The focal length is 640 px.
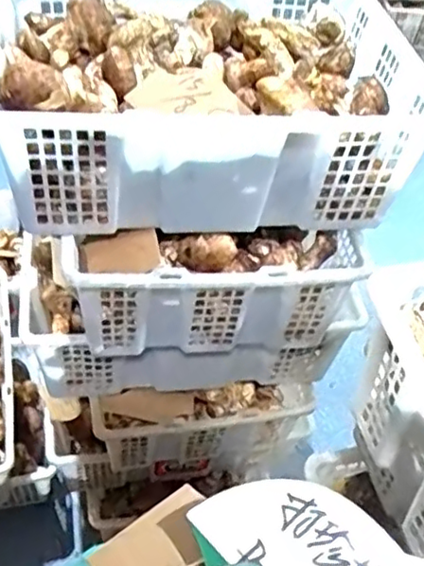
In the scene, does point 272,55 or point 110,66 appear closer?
point 110,66

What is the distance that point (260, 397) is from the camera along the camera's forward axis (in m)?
1.04

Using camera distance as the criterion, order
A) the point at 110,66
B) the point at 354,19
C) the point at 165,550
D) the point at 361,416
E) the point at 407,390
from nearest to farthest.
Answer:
the point at 165,550 < the point at 407,390 < the point at 361,416 < the point at 110,66 < the point at 354,19

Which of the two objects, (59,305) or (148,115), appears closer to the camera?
(148,115)

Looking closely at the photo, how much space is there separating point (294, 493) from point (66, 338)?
59.1cm

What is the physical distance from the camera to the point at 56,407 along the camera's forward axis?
108.7 centimetres

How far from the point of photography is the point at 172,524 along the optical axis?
252 mm

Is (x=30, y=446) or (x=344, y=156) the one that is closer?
(x=344, y=156)

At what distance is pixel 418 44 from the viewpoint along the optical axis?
2.26 m

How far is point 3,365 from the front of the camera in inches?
44.62

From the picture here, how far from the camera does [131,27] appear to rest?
0.70 meters

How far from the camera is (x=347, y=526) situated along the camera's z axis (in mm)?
253

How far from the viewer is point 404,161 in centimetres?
69.0

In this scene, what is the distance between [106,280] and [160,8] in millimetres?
399

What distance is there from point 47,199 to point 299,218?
278 millimetres

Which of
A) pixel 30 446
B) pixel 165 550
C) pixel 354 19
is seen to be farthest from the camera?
pixel 30 446

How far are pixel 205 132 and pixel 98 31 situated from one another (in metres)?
0.20

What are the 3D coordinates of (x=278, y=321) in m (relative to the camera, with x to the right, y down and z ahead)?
(0.081, 0.047, 0.775)

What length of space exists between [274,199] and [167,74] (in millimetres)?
173

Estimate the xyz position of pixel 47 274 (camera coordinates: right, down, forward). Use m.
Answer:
(-0.239, -0.013, 0.924)

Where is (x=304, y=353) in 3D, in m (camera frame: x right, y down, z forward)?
(0.133, 0.102, 0.924)

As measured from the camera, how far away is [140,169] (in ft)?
2.13

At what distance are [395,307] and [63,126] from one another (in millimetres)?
330
